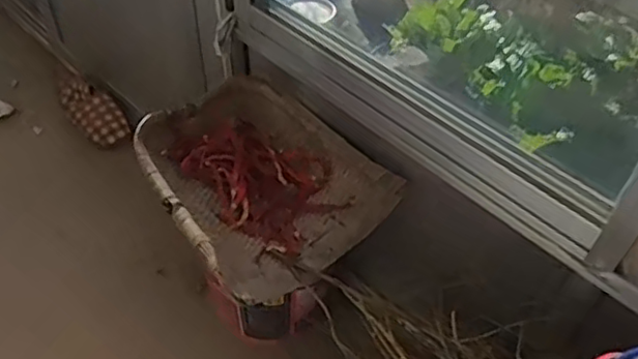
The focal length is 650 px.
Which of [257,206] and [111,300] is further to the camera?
[111,300]

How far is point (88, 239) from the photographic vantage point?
1.646 metres

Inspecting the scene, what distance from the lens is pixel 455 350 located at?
3.202 feet

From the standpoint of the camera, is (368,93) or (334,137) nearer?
(368,93)

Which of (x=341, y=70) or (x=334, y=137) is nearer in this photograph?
(x=341, y=70)

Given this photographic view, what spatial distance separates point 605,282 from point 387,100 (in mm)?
431

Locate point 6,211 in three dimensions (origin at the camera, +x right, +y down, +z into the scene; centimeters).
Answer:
(-87.2, 9.0, 175.6)

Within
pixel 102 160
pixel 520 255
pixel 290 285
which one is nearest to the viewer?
pixel 520 255

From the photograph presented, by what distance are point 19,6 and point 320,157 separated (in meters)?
1.882

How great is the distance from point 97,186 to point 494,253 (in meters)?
1.176

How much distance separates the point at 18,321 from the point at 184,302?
0.407 m

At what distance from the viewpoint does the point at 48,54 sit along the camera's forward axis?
2389mm

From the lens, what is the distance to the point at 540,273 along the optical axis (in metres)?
0.995

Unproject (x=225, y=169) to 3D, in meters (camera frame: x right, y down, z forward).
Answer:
(-0.184, -0.020, 1.263)

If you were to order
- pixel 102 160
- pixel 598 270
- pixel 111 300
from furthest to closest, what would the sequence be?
1. pixel 102 160
2. pixel 111 300
3. pixel 598 270

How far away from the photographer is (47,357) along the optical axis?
1438mm

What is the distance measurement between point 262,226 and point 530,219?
1.549 feet

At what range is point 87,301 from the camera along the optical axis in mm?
1517

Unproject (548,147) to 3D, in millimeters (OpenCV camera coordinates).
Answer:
(907, -127, 2682)

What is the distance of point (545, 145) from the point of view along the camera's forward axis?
262.5 cm

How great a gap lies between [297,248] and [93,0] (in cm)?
116.0

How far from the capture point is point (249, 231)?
1210 millimetres

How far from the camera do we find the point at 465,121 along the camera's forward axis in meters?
1.049
